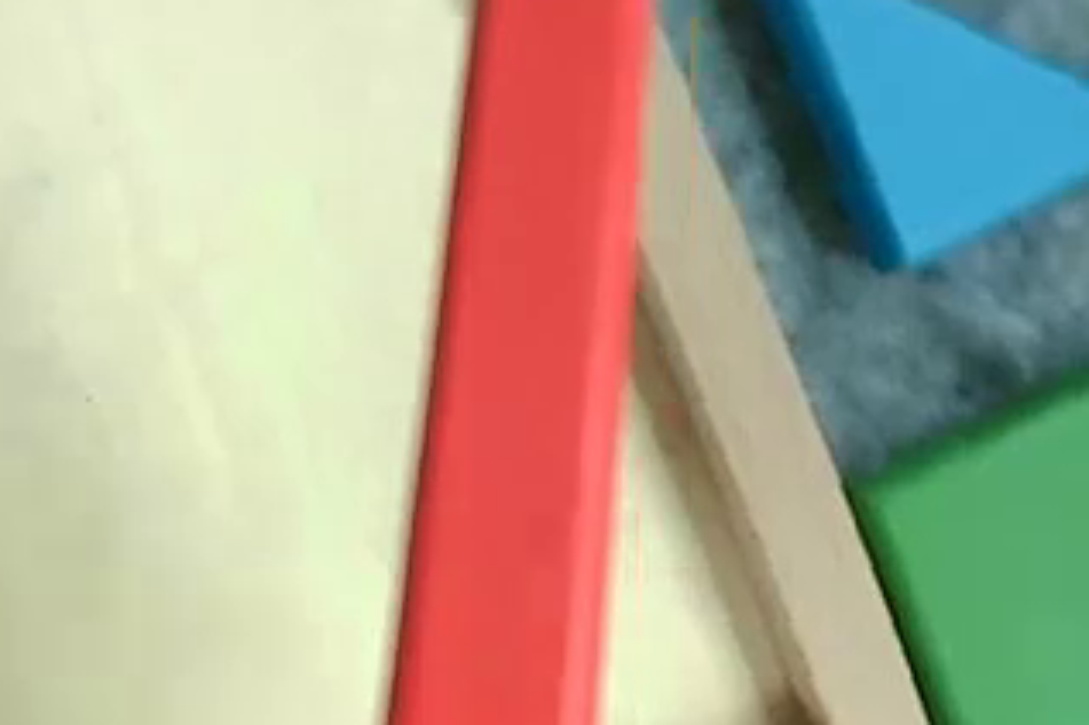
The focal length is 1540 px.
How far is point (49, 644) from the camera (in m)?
0.137
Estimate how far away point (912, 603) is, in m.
0.154
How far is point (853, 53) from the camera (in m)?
0.148
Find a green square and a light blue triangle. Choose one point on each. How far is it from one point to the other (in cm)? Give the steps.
Green square: at (1059, 575), depth ≈ 15.7 cm
Light blue triangle: at (946, 121), depth ≈ 15.1 cm
Difference in the image plane ≈ 4.6 cm
Depth difference = 15.7 - 15.1 = 0.6 cm
Total distance = √(difference in the image plane² + depth difference²) = √(4.6² + 0.6²) = 4.6 cm
